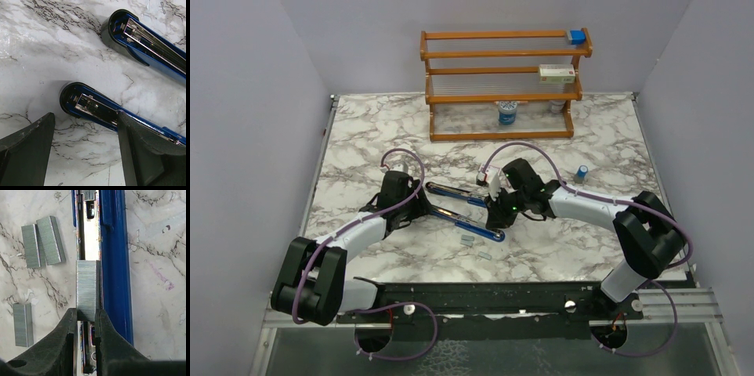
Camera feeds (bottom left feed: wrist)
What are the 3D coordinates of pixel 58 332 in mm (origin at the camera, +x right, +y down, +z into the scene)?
(-14, 20, 105)

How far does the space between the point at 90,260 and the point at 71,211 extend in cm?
5.9

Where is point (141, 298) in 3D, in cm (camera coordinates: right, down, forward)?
(3.4, 1.1, 18.0)

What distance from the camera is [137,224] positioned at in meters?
0.174

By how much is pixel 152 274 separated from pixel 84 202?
0.065 metres

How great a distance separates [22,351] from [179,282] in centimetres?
14.1

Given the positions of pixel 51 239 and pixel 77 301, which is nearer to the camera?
pixel 77 301

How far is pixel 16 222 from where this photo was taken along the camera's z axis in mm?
207

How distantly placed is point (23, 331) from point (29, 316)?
0.014 meters

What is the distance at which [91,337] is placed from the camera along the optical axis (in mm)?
147

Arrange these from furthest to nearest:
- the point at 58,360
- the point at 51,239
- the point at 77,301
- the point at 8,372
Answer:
1. the point at 51,239
2. the point at 77,301
3. the point at 58,360
4. the point at 8,372

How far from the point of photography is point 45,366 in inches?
2.77

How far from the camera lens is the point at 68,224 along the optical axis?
19.2 cm

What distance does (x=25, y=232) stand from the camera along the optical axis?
0.646ft

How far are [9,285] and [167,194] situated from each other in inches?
5.62

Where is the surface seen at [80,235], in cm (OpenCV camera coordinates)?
(-0.8, -3.0, 16.0)

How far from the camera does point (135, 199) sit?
0.173 m

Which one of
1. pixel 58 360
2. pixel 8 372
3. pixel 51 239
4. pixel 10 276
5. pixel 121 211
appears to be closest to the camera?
pixel 8 372

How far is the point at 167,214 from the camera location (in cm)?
16.6

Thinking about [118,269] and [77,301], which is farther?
[118,269]

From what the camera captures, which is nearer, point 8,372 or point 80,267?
point 8,372

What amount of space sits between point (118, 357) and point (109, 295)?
0.307 feet

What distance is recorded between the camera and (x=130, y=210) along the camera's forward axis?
17.5 cm
